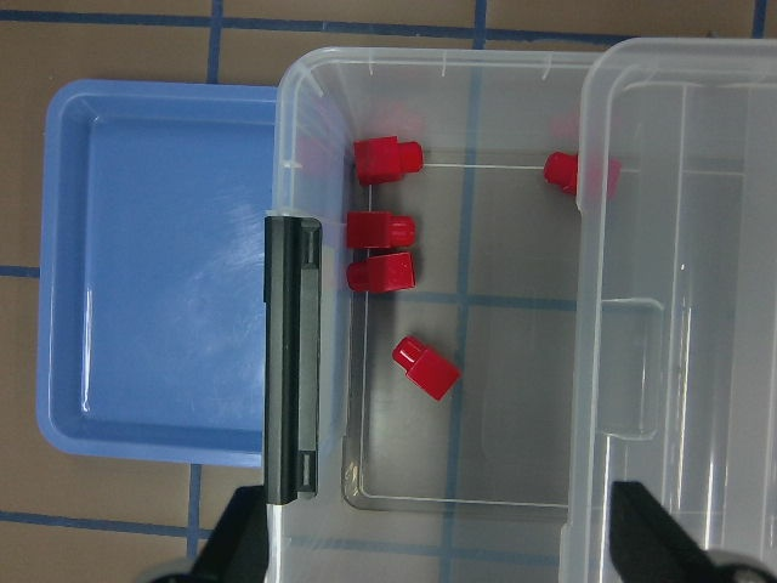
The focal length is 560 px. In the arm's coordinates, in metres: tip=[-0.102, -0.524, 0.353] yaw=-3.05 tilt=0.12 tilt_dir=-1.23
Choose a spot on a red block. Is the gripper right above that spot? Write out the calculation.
Red block: pixel (430, 371)
Where the gripper would land: (420, 361)
Offset right in the picture ≈ 0.008 m
Offset up in the picture ≈ -0.008 m
Picture right, in the arm's axes = (cos(yaw), sin(yaw)) = (cos(-3.05), sin(-3.05)) = (-0.996, -0.091)
Picture up, in the arm's axes = (-sin(yaw), cos(yaw)) = (0.091, -0.996)
Move = offset right * picture right + offset up * picture up = 0.008 * (-0.996, -0.091) + (-0.008) * (0.091, -0.996) = (-0.009, 0.007) m
New position = tip + move = (-0.102, -0.524) + (-0.009, 0.007) = (-0.111, -0.517) m
Distance to move = sqrt((-0.009)^2 + 0.007^2) = 0.011 m
Lined up (within 0.02 m)? 0.011 < 0.02, so yes
